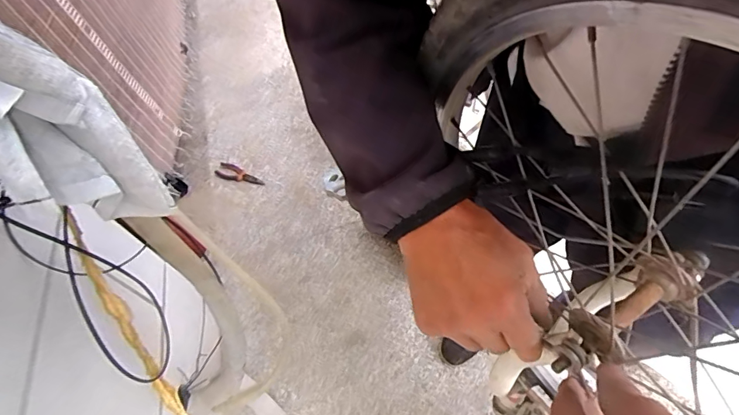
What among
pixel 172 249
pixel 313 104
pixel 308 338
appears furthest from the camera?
pixel 308 338

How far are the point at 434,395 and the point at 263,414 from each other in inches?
15.73

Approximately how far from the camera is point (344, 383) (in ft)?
3.51

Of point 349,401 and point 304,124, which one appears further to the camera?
point 304,124

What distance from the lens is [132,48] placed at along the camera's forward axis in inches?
55.38

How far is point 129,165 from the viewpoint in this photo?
1.652ft

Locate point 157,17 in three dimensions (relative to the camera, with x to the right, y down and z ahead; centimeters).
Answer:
(-82.7, -74.1, 170.6)

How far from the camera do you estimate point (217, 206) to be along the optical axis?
4.691 feet

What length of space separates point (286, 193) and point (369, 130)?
3.905 feet

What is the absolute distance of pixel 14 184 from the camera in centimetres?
40.3

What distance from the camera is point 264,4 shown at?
2130 millimetres

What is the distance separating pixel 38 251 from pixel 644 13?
73.5 centimetres

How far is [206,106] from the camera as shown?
5.660 feet

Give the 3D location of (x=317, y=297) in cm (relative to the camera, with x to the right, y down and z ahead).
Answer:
(-14.3, 24.8, 121.2)

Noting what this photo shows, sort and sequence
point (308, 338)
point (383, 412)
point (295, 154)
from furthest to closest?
point (295, 154), point (308, 338), point (383, 412)

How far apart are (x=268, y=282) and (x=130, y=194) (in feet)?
2.44

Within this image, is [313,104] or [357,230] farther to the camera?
[357,230]

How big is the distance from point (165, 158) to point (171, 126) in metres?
0.14

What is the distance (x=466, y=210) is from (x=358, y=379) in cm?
89.8

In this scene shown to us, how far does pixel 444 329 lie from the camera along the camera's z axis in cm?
28.3

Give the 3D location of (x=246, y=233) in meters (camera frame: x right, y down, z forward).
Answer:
(-0.378, 0.080, 1.356)

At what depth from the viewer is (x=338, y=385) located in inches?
42.03

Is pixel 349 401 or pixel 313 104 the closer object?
pixel 313 104
